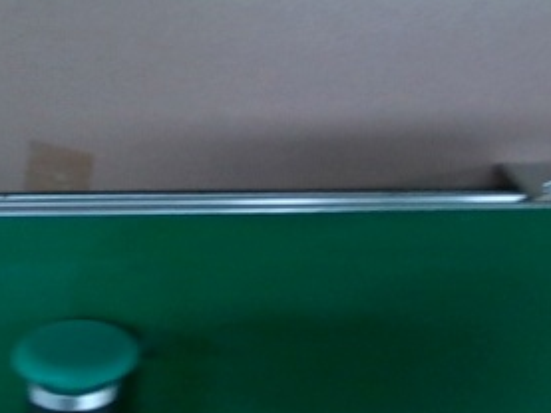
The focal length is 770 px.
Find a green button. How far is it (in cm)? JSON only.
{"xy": [74, 356], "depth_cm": 26.4}
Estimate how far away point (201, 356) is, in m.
0.270
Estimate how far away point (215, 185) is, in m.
0.332
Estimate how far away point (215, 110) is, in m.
0.326
